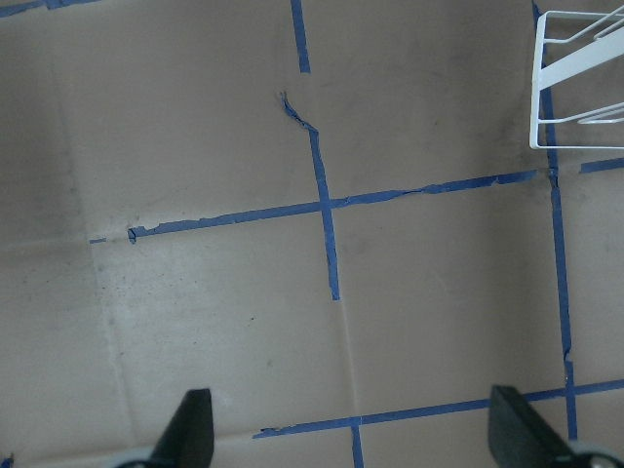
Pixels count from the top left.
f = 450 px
Checking: how far is the surface at x=20, y=389 from my camera right now? Round it. Say it as you would aloud.
forty-nine centimetres

What depth does the camera see the surface at x=19, y=94 at? Round it. Say it as you would aloud.
forty-six centimetres

camera to the surface at x=247, y=431 distance pls
Round it. Say it as you would aloud.
fifty centimetres

How far back from the lens is the surface at x=342, y=184? Round it. Say it as you would aloud.
forty-seven centimetres

How far away does the surface at x=67, y=18 sit from the point where this was shot? Round it. Say it as you would aloud.
forty-five centimetres

Let me know the depth of the surface at x=606, y=157. Round it. Say it as you would aloud.
forty-six centimetres

What distance separates the surface at x=13, y=185 from the camera? Round it. Say it as you would aloud.
forty-seven centimetres

